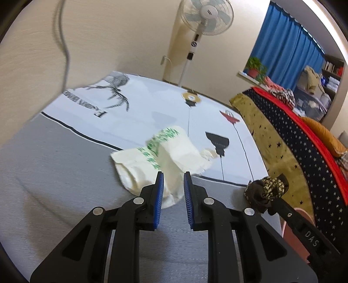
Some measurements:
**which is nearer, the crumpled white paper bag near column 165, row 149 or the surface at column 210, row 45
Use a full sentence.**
Looking at the crumpled white paper bag near column 165, row 149 and the surface at column 210, row 45, what sits nearer the lens is the crumpled white paper bag near column 165, row 149.

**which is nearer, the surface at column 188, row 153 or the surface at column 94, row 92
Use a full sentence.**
Looking at the surface at column 188, row 153 and the surface at column 94, row 92, what sits nearer the lens is the surface at column 188, row 153.

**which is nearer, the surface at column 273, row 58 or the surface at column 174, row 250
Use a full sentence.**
Looking at the surface at column 273, row 58 and the surface at column 174, row 250, what sits nearer the lens is the surface at column 174, row 250.

